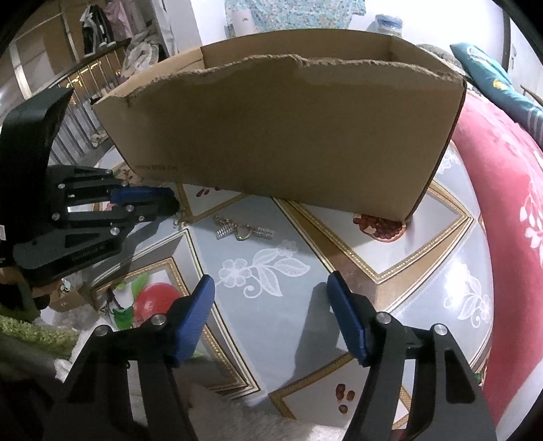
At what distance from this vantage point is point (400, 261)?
12.2cm

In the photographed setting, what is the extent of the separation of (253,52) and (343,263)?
30.9 cm

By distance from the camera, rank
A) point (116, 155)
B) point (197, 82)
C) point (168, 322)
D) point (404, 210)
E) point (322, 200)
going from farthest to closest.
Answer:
point (116, 155), point (322, 200), point (404, 210), point (197, 82), point (168, 322)

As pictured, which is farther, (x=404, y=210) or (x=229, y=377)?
(x=404, y=210)

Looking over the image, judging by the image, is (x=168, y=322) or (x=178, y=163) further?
(x=178, y=163)

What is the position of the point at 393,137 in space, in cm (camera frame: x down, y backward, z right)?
(-4.2, -8.7, 6.1)

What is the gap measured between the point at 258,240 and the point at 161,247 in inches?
3.25

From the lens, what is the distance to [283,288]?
0.415ft

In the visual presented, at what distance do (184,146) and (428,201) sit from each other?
0.679 feet

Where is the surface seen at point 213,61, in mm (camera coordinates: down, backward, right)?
(-262, -266, -94)

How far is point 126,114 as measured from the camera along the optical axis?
0.135 metres

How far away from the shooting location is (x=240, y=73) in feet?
0.287

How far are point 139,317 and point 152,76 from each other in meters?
0.271

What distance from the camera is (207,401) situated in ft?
0.290

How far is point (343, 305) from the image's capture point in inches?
3.37

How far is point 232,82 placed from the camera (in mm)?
93

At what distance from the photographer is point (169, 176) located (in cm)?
19.6

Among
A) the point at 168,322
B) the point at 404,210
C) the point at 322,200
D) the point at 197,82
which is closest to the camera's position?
the point at 168,322

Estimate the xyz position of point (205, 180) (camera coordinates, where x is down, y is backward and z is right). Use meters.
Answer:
(-0.036, -0.182, -0.059)

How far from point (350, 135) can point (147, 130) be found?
6.11 inches

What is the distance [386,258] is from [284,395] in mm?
107

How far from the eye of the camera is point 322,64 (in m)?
0.073

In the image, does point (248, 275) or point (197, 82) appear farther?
point (248, 275)
